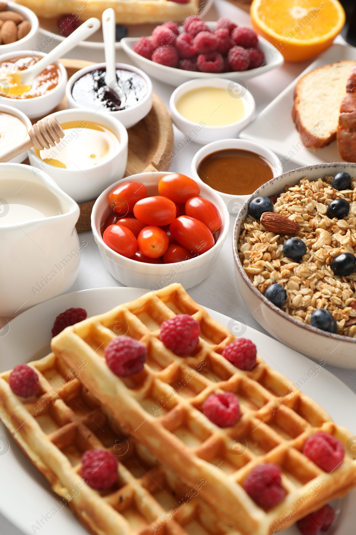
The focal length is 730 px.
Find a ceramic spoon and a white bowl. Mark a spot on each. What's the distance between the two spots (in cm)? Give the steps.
Ceramic spoon: at (111, 53), depth ≈ 62.8 cm
White bowl: at (191, 75), depth ≈ 66.9 cm
Gap across the image ≈ 7.0 cm
Depth gap = 66.9 - 62.8 = 4.1 cm
Total distance = √(gap across the image² + depth gap²) = √(7.0² + 4.1²) = 8.1 cm
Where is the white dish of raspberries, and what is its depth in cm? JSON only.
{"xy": [203, 52], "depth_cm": 67.2}
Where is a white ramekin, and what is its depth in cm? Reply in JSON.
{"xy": [156, 270], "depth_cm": 52.2}
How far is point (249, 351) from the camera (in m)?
0.465
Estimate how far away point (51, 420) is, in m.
0.468
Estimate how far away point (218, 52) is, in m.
0.677
